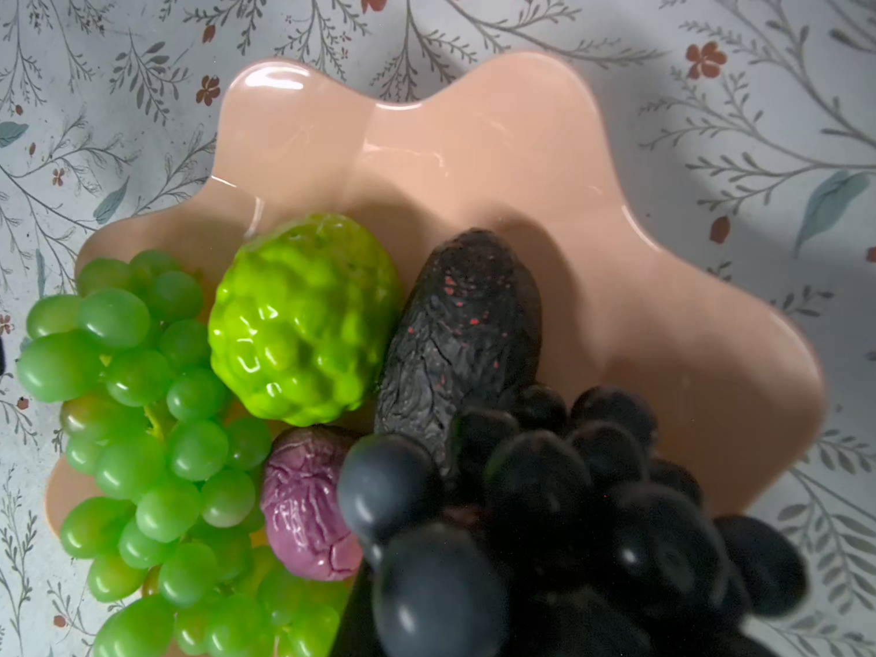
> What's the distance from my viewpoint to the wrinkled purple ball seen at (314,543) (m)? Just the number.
0.134
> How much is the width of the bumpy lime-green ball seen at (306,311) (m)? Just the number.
0.056
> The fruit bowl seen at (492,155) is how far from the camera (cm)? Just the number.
12.9
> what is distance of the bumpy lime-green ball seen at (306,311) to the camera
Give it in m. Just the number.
0.115
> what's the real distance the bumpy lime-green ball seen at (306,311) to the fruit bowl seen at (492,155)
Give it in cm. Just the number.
7.7
